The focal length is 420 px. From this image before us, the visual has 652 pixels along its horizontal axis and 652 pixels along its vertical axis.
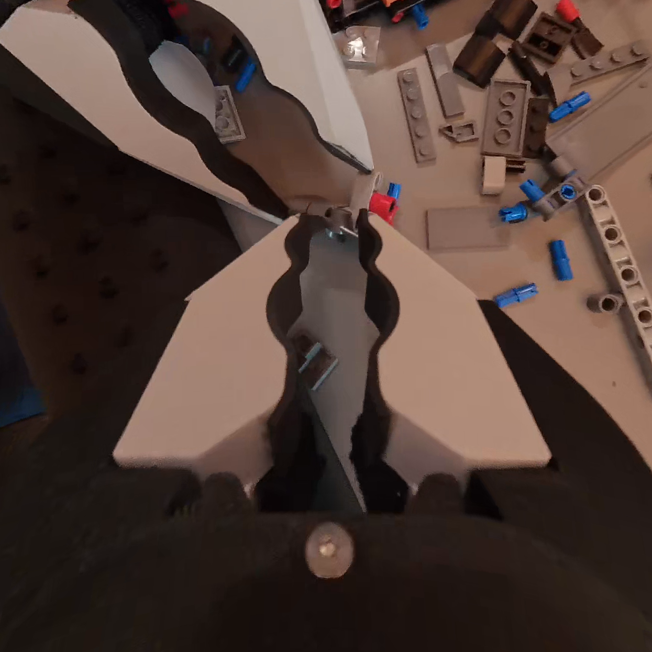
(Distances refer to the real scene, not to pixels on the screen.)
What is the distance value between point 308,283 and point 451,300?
91 millimetres

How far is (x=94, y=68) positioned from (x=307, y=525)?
0.420ft

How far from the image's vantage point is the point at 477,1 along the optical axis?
158 mm

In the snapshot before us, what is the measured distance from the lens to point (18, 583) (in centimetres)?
5.6

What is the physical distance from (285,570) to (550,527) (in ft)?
0.114

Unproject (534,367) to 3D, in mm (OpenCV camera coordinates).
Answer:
(39, 7, 80)

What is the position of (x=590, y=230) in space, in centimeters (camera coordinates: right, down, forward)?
(10.4, -3.9, 15.9)

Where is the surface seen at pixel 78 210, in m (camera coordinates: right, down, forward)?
(-0.099, -0.048, 0.167)

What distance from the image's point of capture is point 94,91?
0.380ft

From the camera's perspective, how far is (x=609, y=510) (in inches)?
2.42

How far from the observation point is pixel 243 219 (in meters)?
0.178

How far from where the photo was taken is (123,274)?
0.544ft

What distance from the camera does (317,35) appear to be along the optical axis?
0.104m

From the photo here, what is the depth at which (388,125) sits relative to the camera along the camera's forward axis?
0.167 m

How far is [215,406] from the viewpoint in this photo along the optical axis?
2.92 inches
